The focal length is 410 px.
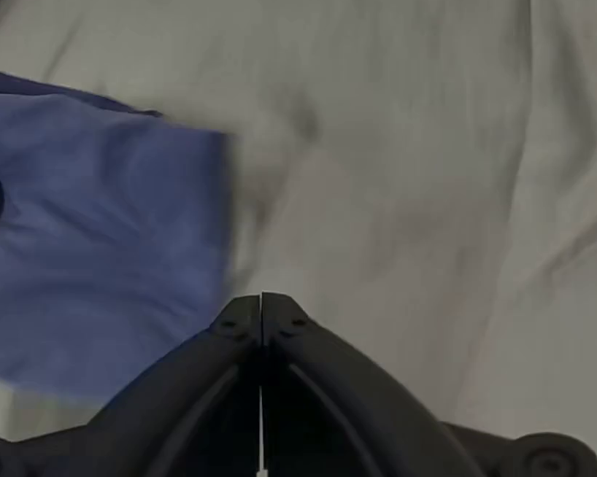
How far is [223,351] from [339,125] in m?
0.169

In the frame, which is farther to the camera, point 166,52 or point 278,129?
point 166,52

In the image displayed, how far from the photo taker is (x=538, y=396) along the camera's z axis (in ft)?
0.515

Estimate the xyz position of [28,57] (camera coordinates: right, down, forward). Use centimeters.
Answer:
(-37.7, -23.3, 44.9)

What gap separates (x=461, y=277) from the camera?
18.3 centimetres

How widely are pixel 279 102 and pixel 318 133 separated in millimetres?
39

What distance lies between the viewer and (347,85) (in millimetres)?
232

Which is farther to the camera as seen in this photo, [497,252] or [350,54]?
[350,54]

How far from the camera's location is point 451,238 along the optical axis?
0.621 feet

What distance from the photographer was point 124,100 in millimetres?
315

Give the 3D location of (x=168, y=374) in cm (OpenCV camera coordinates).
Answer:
(-2.6, 2.9, 8.1)

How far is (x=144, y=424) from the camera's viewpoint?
0.065 metres

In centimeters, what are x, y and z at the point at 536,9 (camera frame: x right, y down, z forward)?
(14.5, -12.3, 19.3)

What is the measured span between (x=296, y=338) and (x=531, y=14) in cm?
22.4

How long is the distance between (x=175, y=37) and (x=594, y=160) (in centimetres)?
32.1

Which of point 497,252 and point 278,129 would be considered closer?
point 497,252

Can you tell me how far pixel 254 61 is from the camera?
268mm

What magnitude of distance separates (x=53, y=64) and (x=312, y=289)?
0.418m

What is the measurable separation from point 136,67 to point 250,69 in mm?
130

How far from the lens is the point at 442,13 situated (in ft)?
0.715

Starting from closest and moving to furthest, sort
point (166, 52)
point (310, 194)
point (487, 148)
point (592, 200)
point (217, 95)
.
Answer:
1. point (592, 200)
2. point (487, 148)
3. point (310, 194)
4. point (217, 95)
5. point (166, 52)

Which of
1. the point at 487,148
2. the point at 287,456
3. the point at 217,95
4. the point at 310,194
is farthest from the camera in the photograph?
the point at 217,95

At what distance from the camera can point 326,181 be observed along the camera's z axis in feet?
0.730
